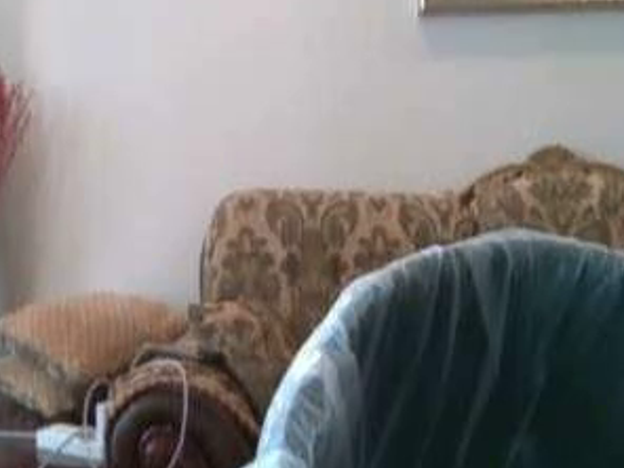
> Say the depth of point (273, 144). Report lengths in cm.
224.4 cm
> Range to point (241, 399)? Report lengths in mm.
1421 mm
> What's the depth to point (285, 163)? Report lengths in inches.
88.4 in
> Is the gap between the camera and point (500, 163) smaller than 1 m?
no
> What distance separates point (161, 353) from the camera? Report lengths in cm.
152.4 cm
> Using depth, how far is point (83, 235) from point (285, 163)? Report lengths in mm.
698 mm
